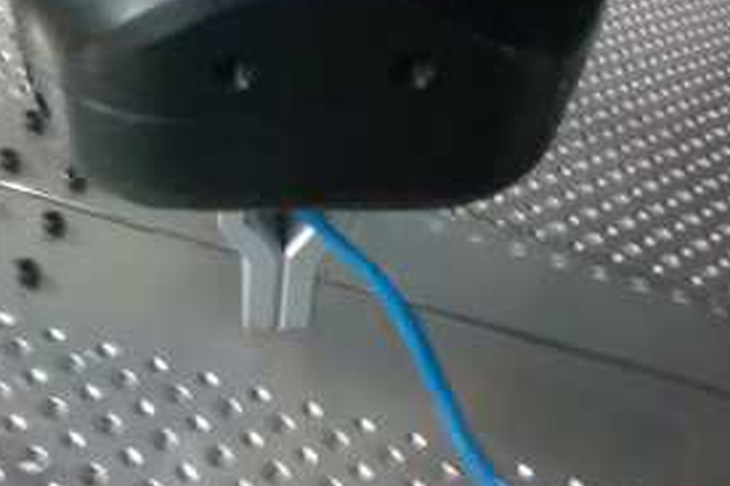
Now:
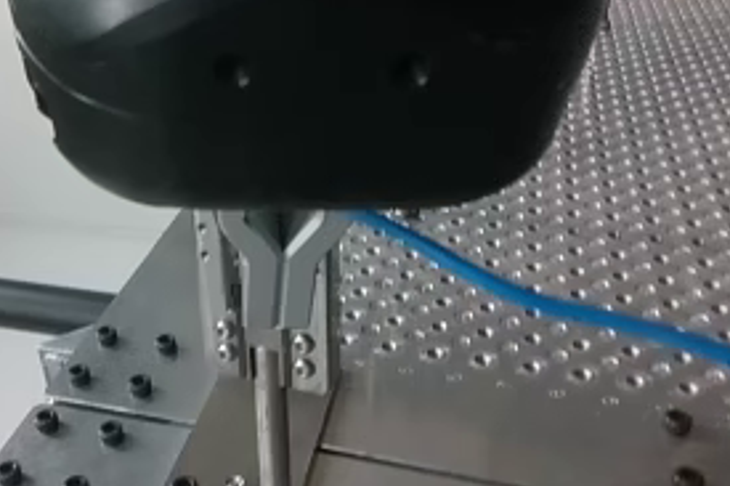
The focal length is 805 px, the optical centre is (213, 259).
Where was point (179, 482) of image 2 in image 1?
out of view
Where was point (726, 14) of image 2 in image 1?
out of view
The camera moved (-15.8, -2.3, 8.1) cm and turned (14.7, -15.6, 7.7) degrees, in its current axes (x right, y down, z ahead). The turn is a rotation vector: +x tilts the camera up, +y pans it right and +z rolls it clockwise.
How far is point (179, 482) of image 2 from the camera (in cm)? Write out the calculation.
Same point in image 1: out of view, so can't triangulate
Depth by eye ≈ 29.9 cm
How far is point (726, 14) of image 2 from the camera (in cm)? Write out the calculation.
Same point in image 1: out of view, so can't triangulate
Depth by eye ≈ 72.6 cm
